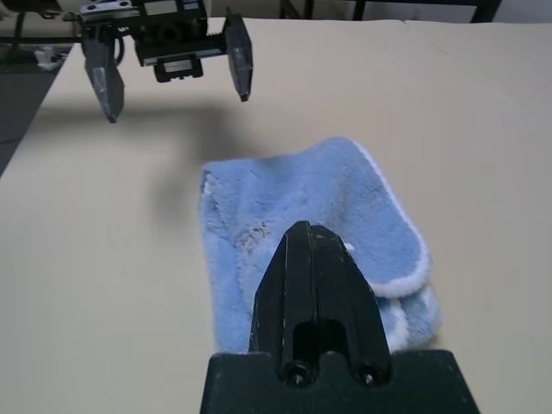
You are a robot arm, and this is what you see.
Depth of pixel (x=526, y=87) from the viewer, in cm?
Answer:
Approximately 56.5 cm.
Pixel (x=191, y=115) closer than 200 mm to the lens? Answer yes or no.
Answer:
No
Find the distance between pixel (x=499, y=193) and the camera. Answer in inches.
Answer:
Estimated at 13.1 in.
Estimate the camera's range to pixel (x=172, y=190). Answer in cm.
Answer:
Around 28.5 cm.
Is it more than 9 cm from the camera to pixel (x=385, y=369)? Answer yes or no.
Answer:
No
